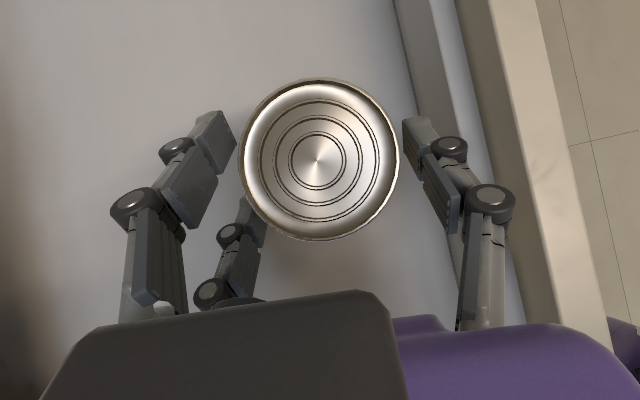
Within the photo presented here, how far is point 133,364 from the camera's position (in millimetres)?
25

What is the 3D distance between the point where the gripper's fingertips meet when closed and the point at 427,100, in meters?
0.10

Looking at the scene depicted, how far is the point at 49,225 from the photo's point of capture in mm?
267

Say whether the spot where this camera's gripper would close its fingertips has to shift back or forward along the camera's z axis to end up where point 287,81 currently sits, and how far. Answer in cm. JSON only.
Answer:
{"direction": "forward", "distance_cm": 8.0}

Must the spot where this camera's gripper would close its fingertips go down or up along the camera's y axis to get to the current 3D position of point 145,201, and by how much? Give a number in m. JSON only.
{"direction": "down", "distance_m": 0.018}

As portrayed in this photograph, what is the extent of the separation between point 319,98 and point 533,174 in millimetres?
97

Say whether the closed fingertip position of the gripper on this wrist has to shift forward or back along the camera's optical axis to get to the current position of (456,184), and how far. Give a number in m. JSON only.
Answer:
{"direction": "back", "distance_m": 0.043}

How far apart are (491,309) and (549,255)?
0.235ft

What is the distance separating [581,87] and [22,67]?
1056 mm

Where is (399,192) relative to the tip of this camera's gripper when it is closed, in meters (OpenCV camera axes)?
(0.060, 0.011, 0.072)

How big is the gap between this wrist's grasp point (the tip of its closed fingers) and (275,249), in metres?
0.11

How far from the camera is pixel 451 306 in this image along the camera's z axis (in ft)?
0.73

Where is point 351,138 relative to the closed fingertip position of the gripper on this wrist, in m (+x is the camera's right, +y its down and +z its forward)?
(0.012, -0.011, -0.022)

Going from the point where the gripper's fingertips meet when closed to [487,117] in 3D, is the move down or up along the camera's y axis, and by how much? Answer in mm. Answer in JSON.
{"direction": "up", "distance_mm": 24}

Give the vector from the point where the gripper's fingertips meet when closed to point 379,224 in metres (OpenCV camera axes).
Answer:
(0.045, 0.036, 0.075)

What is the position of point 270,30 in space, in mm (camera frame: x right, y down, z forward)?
(-40, -136, 234)

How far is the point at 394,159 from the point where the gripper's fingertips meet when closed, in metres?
0.04

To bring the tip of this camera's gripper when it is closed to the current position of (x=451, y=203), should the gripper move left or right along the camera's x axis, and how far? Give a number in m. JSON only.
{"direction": "right", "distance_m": 0.045}

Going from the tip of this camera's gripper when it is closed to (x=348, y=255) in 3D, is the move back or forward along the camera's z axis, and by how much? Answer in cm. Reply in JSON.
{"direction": "forward", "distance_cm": 7.9}

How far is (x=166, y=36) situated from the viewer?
24.5cm
